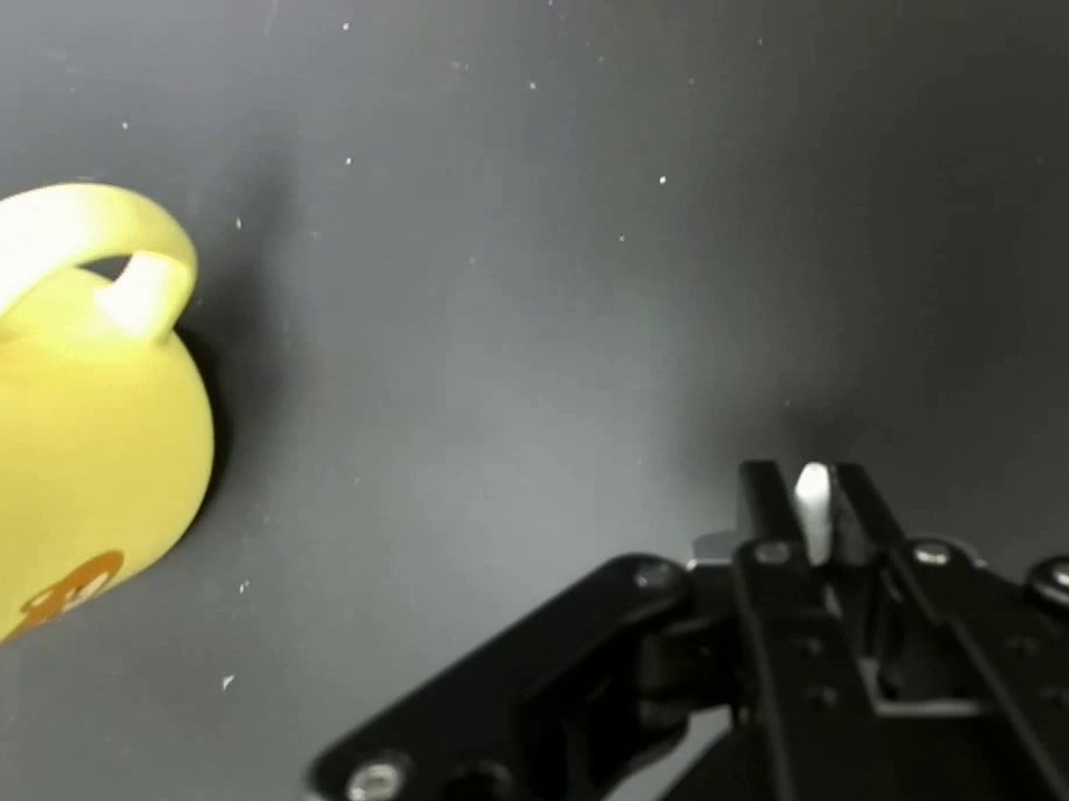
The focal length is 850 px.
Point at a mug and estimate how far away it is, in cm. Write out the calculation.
Pixel: (60, 456)
Edge pixels: (60, 184), (60, 612)
Size in pixels = 612 − 184 = 428 px
Actual size ≈ 9.2 cm
Depth = focal length × actual size / size in pixels = 850 × 9.2 / 428 = 18.3 cm
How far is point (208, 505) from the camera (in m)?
0.237
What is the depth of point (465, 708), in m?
0.094
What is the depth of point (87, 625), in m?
0.248
